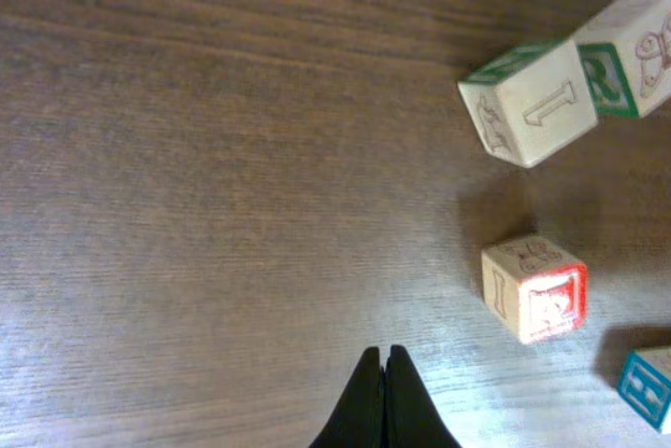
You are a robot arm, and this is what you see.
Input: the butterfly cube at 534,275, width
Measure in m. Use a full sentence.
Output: To fit around the butterfly cube at 534,275, the fingers should spread 0.045 m.
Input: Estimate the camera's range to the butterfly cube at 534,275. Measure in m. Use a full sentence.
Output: From where the picture was taken, the butterfly cube at 534,275 is about 0.152 m away.
